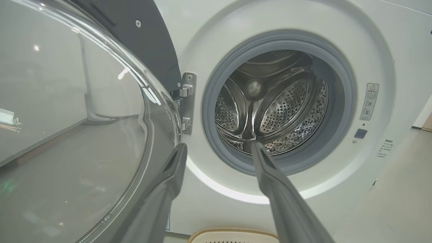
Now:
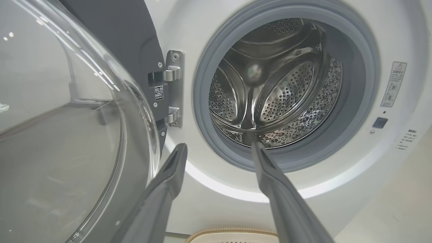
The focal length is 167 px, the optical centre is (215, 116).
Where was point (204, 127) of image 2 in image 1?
[210, 134]
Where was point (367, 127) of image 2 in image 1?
[350, 137]
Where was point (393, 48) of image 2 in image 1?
[366, 72]
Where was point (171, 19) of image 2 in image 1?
[188, 50]
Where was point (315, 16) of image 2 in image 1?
[299, 48]
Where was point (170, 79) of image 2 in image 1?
[185, 95]
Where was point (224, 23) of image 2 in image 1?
[228, 53]
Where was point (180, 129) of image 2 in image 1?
[189, 136]
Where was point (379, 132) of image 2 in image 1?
[360, 142]
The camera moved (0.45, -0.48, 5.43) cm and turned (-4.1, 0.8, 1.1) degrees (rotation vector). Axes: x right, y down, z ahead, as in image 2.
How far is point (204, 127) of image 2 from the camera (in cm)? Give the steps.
Match in image 1: (210, 134)
Lens distortion: small
With the camera's turn undone = (210, 134) rotated by (4.1, -0.8, -1.1) degrees = (208, 122)
Shift in y = 122 - 127 = -5 px, too small to triangulate
Depth by eye ≈ 28.8 cm
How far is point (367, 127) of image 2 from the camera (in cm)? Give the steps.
Match in image 1: (350, 137)
Lens distortion: too large to triangulate
Depth by eye ≈ 27.2 cm
